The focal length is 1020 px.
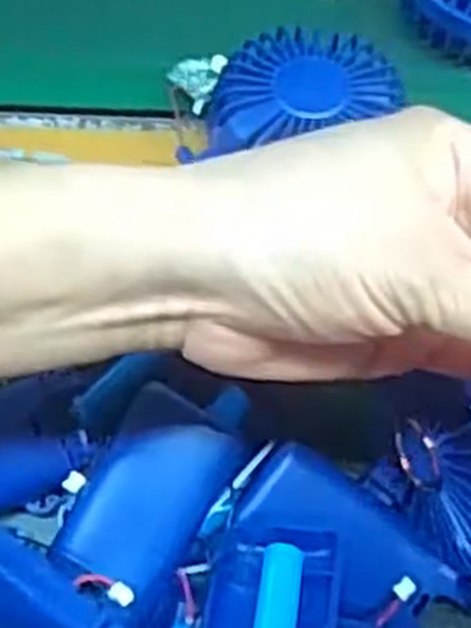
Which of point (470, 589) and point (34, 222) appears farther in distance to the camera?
point (470, 589)

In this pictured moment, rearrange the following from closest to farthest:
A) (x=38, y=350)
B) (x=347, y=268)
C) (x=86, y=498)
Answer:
(x=347, y=268) → (x=38, y=350) → (x=86, y=498)

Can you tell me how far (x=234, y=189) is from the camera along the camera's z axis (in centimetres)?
24.3

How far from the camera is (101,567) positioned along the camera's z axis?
0.38 meters

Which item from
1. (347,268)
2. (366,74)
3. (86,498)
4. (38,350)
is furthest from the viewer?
(366,74)

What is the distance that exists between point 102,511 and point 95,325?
13.8 centimetres

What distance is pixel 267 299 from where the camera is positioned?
24.7 cm

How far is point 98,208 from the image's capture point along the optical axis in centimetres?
24.8

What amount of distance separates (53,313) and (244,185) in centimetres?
6.1

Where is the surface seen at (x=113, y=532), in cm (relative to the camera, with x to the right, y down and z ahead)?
(-4.5, 8.0, 38.2)

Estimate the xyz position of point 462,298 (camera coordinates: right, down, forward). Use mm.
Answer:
(53, -4, 245)

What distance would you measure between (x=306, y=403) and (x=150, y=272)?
194mm

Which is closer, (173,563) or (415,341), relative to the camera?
(415,341)

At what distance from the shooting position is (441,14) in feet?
1.55

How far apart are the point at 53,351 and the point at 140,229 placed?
0.05 metres

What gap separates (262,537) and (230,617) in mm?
33

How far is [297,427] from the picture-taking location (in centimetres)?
43.3

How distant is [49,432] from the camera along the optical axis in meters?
0.40

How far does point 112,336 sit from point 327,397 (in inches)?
7.12

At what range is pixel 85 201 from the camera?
0.25m

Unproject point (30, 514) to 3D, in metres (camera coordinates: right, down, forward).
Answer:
(-0.081, 0.079, 0.403)

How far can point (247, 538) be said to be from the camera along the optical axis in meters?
0.38
